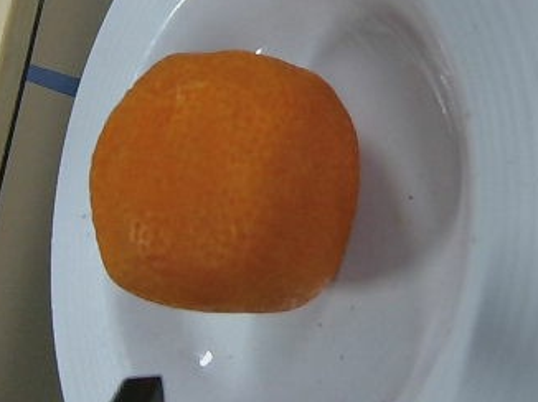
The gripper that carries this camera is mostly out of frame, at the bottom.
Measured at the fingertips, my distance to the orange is 6.3 centimeters.
